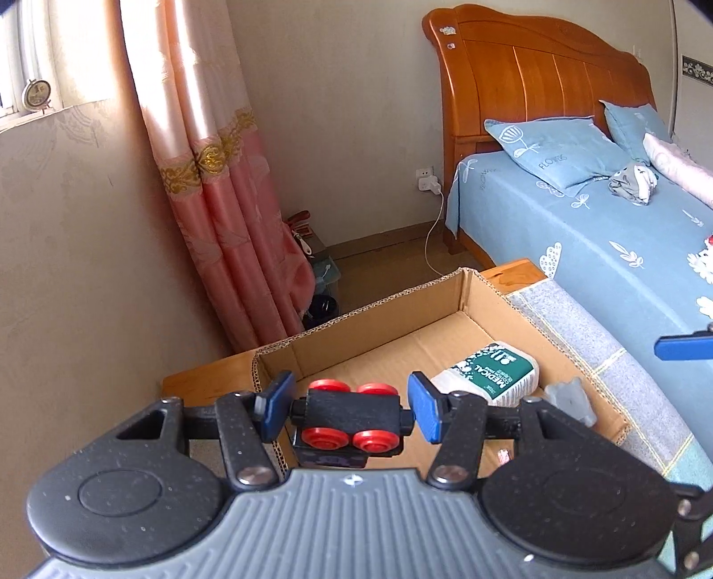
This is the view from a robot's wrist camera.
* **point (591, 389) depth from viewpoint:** 0.222 m.
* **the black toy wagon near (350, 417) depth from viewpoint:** 0.125 m.
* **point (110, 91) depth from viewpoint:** 0.344 m.
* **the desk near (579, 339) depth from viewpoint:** 0.347 m.
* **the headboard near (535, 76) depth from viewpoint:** 1.022 m.
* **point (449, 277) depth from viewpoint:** 0.356 m.
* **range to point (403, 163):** 1.311 m.
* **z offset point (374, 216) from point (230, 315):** 0.745 m.
